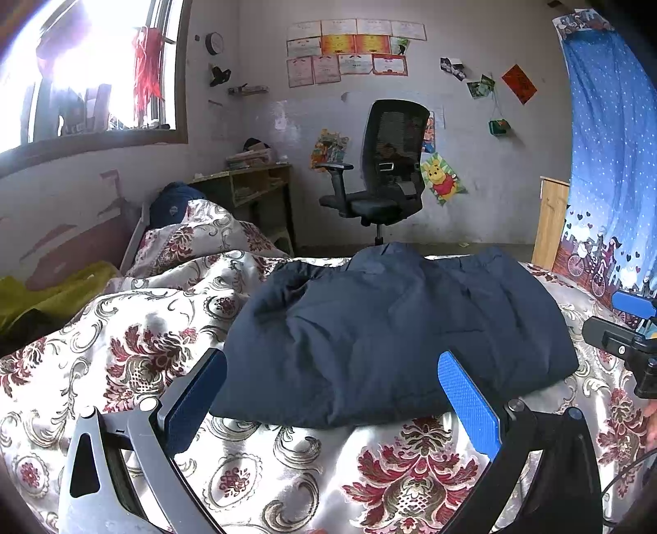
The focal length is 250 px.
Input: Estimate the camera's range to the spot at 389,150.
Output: 103.9 cm
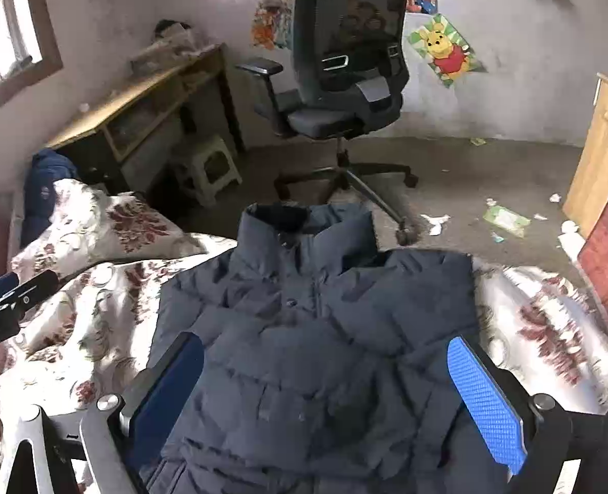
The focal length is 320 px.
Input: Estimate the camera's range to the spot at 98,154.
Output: 72.4 cm
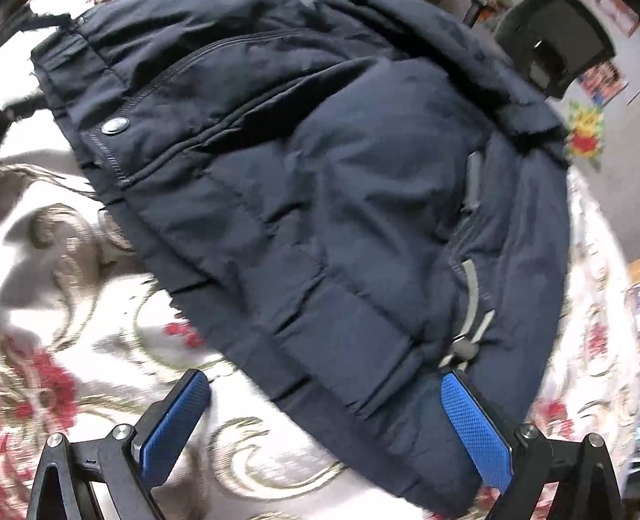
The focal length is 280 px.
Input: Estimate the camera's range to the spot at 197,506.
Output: 6.0 cm
